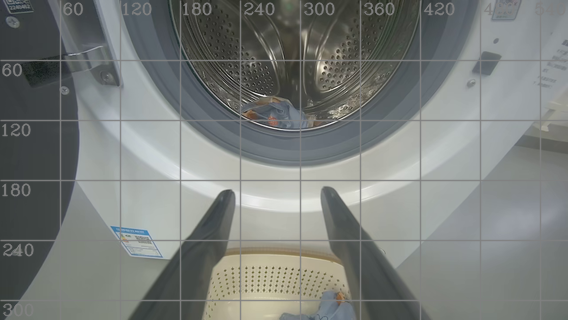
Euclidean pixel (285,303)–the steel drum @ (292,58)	56.1 centimeters
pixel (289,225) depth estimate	35.6 centimeters
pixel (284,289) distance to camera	41.8 centimeters
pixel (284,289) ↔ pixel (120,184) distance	34.0 centimeters
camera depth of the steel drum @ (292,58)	55.9 centimeters
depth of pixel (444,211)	33.3 centimeters
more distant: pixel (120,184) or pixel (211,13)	pixel (211,13)
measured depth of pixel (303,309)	41.3 centimeters
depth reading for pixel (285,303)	42.1 centimeters
